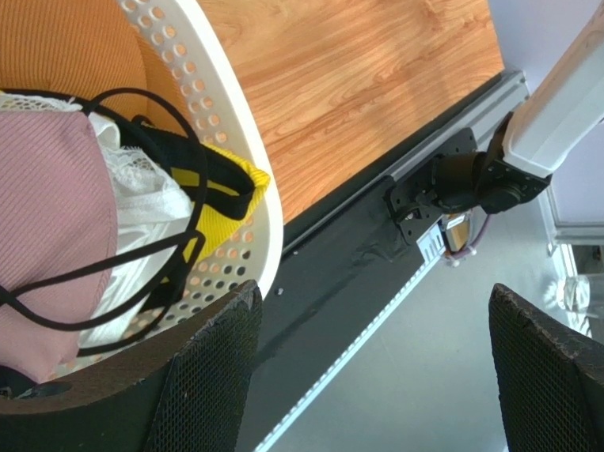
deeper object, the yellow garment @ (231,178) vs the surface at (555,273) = surface at (555,273)
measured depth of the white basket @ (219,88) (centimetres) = 32.9
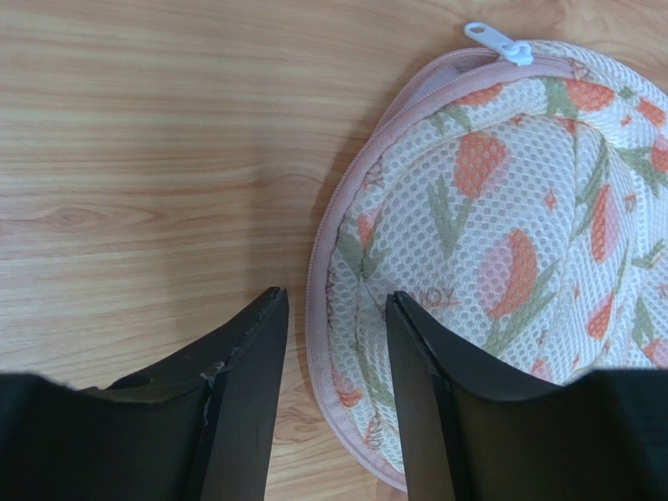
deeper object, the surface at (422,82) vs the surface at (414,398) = surface at (422,82)
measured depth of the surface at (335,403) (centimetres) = 15.9
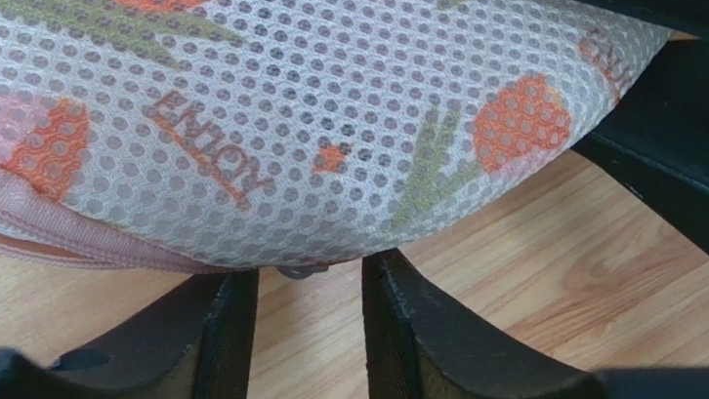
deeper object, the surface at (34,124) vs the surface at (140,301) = surface at (140,301)
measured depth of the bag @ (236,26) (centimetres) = 10.5
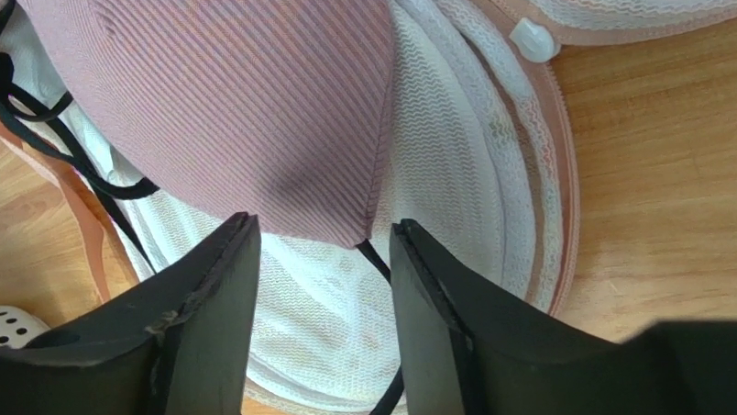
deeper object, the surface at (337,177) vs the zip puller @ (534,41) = surface at (337,177)
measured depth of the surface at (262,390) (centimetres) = 21.1
